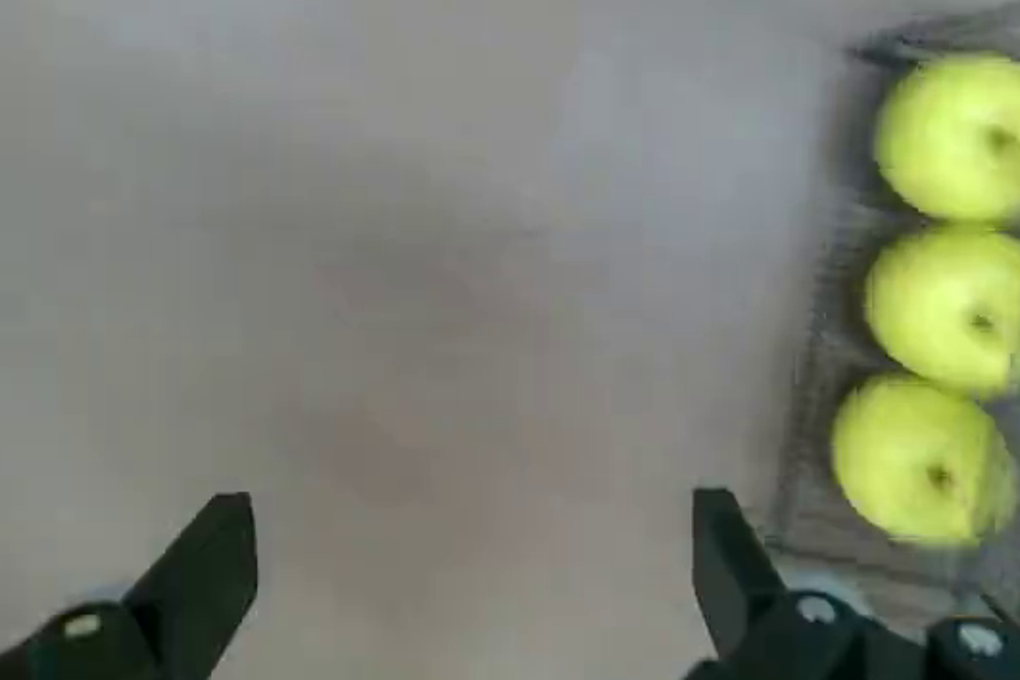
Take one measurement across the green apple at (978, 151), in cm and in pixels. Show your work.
Actual size ≈ 10.5 cm
Edges: (974, 219), (985, 54)
Apparent size = √((985 - 974)² + (219 - 54)²) = 165 px
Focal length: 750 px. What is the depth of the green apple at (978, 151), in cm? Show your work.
Depth = focal length · actual size / apparent size = 750 · 10.5 / 165 = 47.7 cm
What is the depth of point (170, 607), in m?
0.107
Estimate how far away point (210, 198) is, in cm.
62.0
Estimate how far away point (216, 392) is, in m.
0.633
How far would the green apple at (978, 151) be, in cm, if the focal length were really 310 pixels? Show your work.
Depth = focal length · actual size / apparent size = 310 · 10.5 / 165 = 19.7 cm
